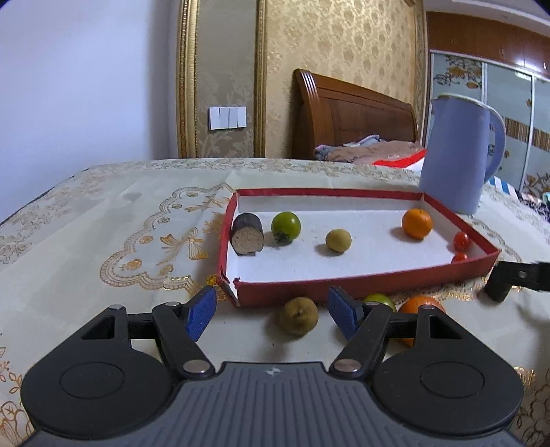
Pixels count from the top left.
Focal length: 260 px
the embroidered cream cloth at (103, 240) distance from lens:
28 cm.
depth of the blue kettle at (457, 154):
38 cm.
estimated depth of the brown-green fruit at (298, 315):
17 cm.
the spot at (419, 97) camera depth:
237 cm.
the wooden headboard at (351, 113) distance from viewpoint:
143 cm.
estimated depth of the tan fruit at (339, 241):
27 cm.
